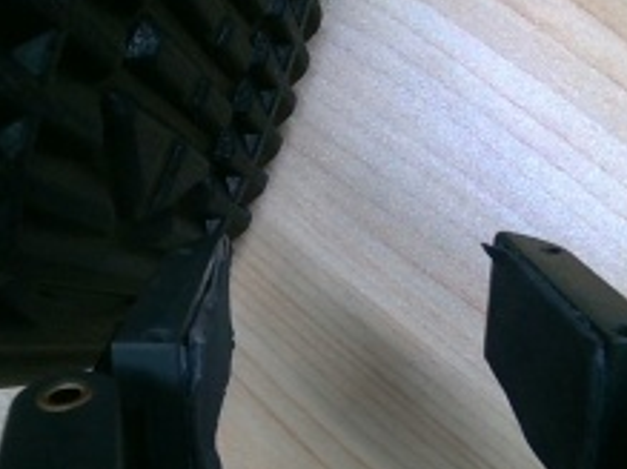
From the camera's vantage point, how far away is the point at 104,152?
84mm

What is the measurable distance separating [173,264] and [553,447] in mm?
56

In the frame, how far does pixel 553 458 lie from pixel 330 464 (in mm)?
62

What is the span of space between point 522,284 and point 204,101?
0.056m

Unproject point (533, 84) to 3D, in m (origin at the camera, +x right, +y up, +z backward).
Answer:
(0.052, 0.036, -0.148)

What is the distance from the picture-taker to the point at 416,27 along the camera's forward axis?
0.490 ft

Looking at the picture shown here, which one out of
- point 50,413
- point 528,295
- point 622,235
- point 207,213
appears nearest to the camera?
point 50,413

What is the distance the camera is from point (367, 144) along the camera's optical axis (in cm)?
14.4

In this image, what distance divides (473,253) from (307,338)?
42 mm

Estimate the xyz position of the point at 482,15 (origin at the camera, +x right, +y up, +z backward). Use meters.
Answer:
(0.041, 0.053, -0.150)

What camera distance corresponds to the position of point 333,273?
0.139m

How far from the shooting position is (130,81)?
0.277ft

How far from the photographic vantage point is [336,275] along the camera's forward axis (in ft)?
0.456

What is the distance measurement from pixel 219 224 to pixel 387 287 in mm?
41

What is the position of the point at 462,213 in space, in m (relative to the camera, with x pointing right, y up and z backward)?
(0.034, 0.005, -0.142)

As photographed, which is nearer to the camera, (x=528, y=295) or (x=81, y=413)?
(x=81, y=413)

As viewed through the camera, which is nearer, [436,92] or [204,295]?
[204,295]

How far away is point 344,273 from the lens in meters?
0.139

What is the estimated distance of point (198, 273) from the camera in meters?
0.086

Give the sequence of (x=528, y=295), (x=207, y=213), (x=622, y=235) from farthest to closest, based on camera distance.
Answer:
(x=622, y=235) → (x=207, y=213) → (x=528, y=295)

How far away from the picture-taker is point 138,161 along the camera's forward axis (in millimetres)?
88

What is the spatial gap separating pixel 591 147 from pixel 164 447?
0.121m
